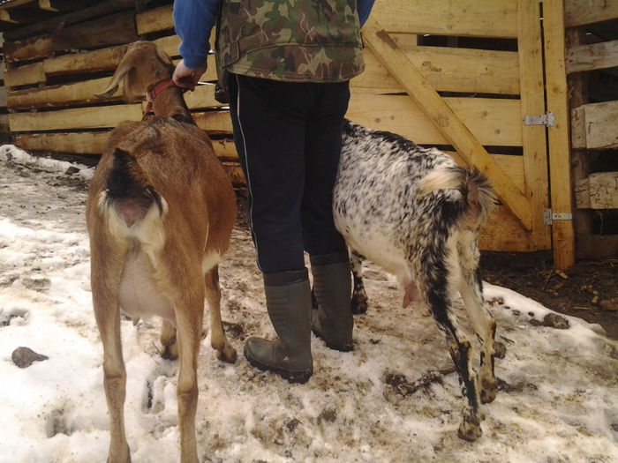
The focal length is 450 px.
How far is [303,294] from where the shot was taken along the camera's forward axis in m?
2.39

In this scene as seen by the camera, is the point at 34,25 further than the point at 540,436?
Yes

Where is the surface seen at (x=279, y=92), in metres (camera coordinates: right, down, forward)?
(-0.14, -0.65, 2.09)

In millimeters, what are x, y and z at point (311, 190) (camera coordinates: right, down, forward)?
(13, -241, 2627)

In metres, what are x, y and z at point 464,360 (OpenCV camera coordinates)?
(0.75, 0.62, 2.17)

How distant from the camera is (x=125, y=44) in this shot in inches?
246

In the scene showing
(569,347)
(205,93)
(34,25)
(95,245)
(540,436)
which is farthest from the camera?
(34,25)

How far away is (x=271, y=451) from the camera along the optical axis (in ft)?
6.57

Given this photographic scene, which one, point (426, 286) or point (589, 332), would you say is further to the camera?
point (589, 332)

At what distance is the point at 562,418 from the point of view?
7.50 ft

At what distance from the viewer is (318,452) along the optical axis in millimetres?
2016

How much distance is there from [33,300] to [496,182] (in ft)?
12.4

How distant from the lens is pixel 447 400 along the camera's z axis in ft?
7.84

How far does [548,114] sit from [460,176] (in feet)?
8.48

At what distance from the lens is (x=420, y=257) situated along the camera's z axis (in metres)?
2.22

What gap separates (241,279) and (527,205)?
266 centimetres

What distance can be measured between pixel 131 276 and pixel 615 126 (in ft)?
13.5

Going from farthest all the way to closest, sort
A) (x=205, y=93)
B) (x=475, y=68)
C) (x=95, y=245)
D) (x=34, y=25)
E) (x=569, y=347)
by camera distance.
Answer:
1. (x=34, y=25)
2. (x=205, y=93)
3. (x=475, y=68)
4. (x=569, y=347)
5. (x=95, y=245)

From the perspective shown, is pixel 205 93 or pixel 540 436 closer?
pixel 540 436

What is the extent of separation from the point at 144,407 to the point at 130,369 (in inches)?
11.5

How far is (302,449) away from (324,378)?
0.52 meters

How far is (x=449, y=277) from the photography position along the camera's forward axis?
216 centimetres

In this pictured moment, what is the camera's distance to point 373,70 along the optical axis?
423 centimetres
